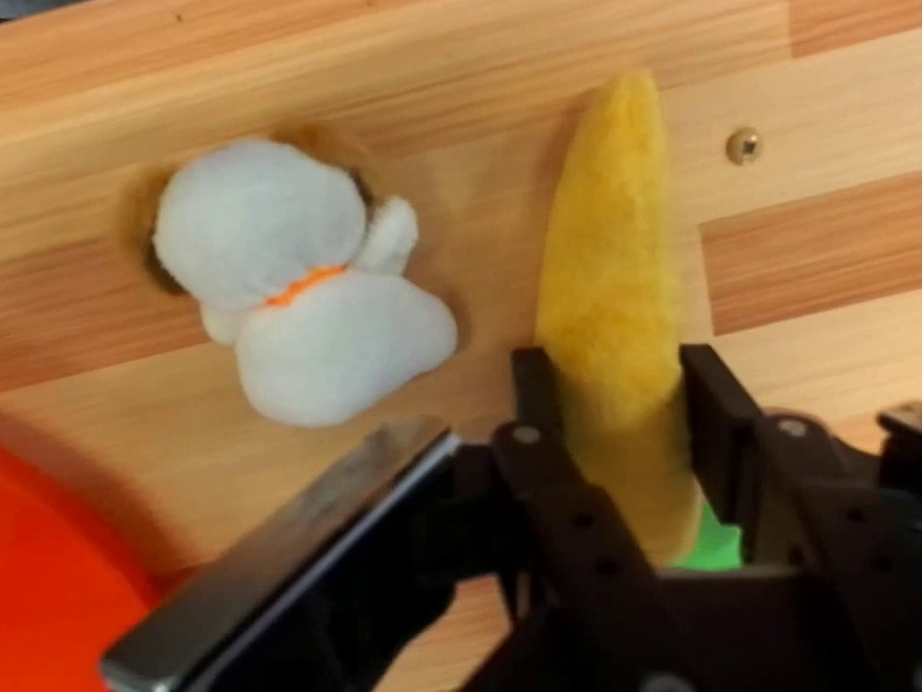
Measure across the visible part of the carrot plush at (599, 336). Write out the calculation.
True size ≈ 3.0 cm
Opposite edges: (542, 347), (680, 321)
Size in pixels = √((680 - 542)² + (347 - 321)²) = 140 px
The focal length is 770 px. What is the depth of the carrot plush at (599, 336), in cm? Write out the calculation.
Depth = focal length · true size / size in pixels = 770 · 3.0 / 140 = 16.5 cm
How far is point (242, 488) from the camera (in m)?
0.209
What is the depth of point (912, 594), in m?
0.082
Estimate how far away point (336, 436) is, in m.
0.204
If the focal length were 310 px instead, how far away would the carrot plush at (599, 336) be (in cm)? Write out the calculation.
Depth = focal length · true size / size in pixels = 310 · 3.0 / 140 = 6.6 cm
